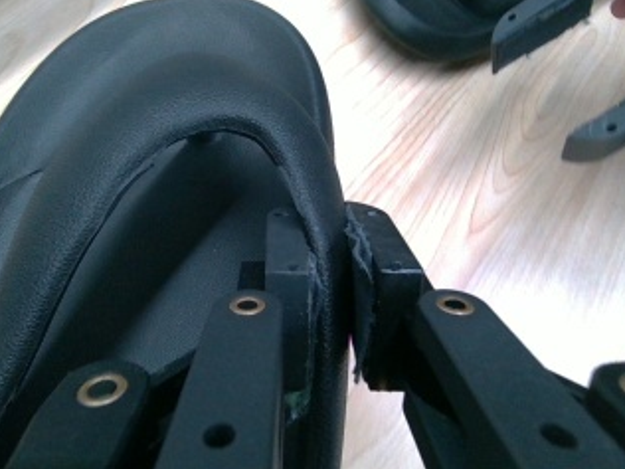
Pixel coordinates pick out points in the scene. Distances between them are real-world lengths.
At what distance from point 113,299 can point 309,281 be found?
82 millimetres

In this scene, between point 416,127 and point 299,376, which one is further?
point 416,127

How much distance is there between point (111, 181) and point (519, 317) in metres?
0.196

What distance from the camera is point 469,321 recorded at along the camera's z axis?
0.071 metres

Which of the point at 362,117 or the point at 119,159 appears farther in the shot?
the point at 362,117

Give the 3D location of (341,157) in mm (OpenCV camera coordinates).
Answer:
(14, -38, 213)

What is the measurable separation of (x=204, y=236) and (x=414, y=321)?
3.66 inches

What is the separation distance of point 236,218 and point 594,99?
25.5cm

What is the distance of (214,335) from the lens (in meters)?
0.066

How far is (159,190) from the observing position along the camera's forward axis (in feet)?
0.480

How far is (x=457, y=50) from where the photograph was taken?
0.244 meters

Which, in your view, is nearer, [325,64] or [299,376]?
[299,376]

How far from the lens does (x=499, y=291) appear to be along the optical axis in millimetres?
213

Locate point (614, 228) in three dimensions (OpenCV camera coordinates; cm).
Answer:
(16.7, -0.3, 25.0)

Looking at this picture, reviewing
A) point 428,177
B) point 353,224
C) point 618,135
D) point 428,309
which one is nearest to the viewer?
point 428,309

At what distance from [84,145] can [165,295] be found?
0.067 metres

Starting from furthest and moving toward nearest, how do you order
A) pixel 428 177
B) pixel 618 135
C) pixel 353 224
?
pixel 428 177, pixel 618 135, pixel 353 224

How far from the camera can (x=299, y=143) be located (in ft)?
0.316

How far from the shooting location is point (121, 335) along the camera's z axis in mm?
130

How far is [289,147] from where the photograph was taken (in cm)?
9.5

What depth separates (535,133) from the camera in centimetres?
25.7

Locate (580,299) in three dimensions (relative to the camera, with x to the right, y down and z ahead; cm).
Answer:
(13.5, 3.3, 22.6)
